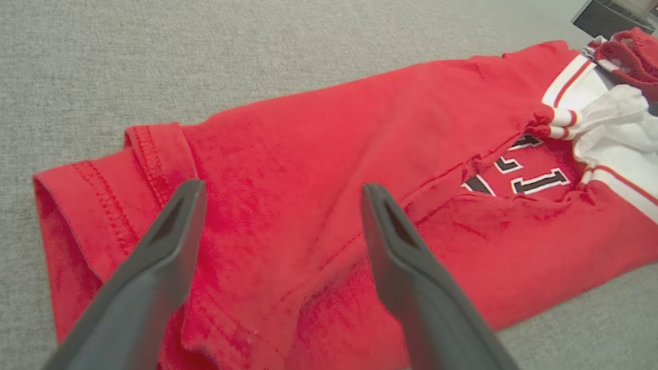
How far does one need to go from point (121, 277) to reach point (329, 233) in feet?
0.319

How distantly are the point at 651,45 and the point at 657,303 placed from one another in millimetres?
362

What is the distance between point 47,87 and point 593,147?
0.333m

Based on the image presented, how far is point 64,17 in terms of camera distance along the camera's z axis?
192 millimetres

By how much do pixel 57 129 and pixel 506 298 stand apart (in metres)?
0.214

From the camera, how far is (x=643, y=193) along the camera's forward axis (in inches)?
10.74

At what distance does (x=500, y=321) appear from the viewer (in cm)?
19.1

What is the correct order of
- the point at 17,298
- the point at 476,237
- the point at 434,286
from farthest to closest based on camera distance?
the point at 476,237
the point at 17,298
the point at 434,286

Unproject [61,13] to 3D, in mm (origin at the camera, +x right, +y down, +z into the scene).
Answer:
(-148, -96, 193)

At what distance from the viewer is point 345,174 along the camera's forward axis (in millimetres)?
179

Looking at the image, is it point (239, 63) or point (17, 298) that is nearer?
point (17, 298)

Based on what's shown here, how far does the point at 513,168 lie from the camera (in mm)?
262

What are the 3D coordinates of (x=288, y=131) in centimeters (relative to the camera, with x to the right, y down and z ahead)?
(-1.9, -2.5, 18.0)

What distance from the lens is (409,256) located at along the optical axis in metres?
0.083

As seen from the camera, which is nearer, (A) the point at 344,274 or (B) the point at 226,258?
(B) the point at 226,258

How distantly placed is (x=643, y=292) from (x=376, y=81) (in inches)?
8.53

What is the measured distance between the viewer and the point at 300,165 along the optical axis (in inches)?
6.76

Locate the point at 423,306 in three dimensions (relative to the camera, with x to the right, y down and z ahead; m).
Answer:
(0.017, 0.022, 0.075)

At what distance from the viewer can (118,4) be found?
0.710 feet

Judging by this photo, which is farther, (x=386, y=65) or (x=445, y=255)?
(x=386, y=65)

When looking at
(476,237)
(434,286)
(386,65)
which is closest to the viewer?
(434,286)

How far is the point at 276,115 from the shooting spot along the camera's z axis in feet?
0.600

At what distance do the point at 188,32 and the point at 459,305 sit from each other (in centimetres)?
21.7
